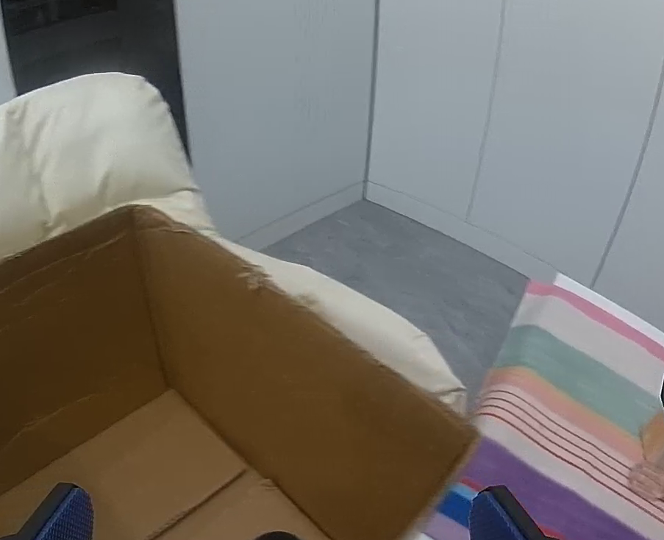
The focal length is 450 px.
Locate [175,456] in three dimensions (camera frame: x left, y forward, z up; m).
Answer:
(0.145, 0.375, -0.170)

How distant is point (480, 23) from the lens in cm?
115.3

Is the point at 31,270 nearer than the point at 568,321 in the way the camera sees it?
Yes

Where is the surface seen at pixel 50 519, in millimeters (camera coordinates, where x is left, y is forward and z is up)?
(59, 71, -51)

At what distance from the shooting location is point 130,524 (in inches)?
12.25

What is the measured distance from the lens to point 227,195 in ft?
3.998

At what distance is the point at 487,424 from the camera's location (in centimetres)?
38.6

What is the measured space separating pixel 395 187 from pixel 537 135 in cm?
58.8

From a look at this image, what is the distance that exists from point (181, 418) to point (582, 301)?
1.755 feet

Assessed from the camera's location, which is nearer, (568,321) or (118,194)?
(118,194)

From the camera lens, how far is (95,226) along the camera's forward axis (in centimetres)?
30.8

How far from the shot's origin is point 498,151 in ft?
4.309

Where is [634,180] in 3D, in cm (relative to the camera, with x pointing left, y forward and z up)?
(-84.3, 104.5, 29.2)

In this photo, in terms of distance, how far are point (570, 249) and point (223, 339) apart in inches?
49.96

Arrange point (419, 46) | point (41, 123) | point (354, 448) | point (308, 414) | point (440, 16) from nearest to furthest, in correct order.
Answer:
point (354, 448), point (308, 414), point (41, 123), point (440, 16), point (419, 46)

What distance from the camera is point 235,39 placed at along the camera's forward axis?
39.71 inches

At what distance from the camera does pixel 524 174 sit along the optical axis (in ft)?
4.215

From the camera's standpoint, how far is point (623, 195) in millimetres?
1085

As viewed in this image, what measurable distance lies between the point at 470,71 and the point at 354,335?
1.174 meters

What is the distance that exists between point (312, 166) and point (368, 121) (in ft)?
0.994

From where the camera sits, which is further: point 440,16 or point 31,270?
point 440,16

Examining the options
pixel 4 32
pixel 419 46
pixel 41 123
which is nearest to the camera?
pixel 41 123

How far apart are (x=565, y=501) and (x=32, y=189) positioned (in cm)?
62.1
